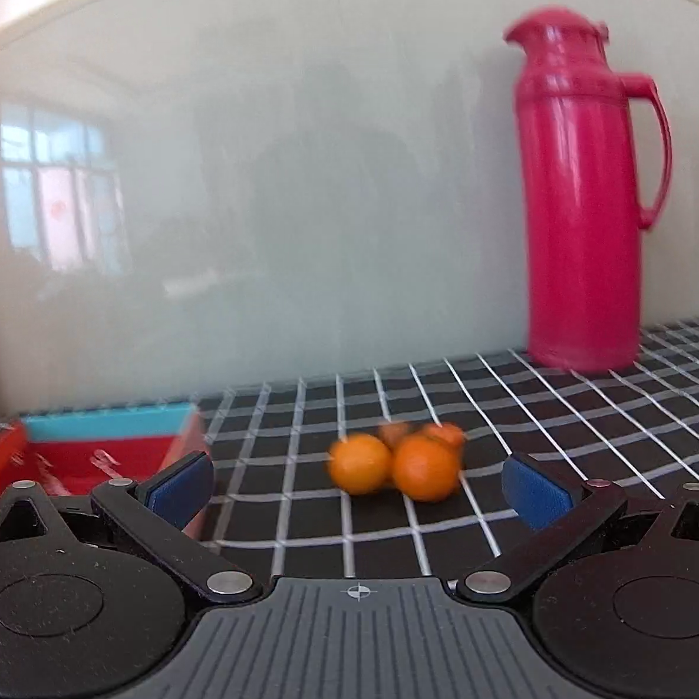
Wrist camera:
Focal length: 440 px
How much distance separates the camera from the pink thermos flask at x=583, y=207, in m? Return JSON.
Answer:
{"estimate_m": 0.367}
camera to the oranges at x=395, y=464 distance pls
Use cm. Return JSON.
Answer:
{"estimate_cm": 26.0}
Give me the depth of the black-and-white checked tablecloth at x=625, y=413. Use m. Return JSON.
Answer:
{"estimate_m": 0.318}
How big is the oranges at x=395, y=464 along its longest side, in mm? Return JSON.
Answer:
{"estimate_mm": 80}
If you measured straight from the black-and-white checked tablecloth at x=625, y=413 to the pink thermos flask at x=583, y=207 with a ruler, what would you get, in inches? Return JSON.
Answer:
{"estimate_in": 7.7}
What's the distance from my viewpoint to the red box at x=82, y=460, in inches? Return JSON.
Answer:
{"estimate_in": 11.5}
